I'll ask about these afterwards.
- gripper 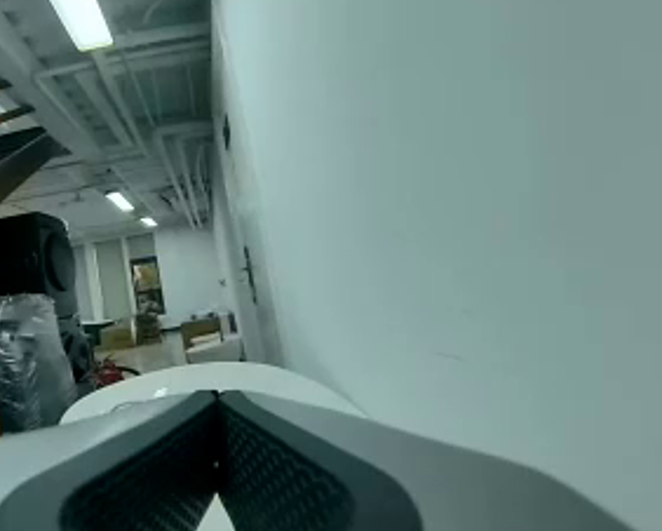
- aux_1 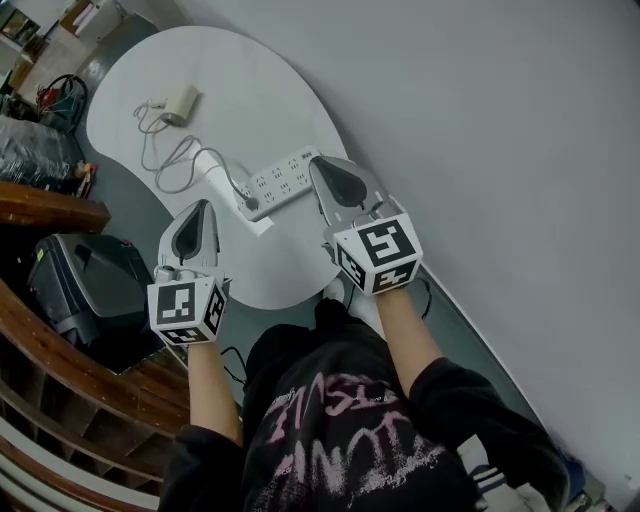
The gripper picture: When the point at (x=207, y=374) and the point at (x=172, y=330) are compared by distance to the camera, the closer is the point at (x=207, y=374).
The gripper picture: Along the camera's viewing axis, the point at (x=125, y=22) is 1.43 m out.
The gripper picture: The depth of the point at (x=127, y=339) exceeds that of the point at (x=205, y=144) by 0.78 m.
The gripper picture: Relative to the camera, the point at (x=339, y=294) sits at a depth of 0.64 m.
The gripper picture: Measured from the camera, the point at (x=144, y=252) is 3.62 m away.
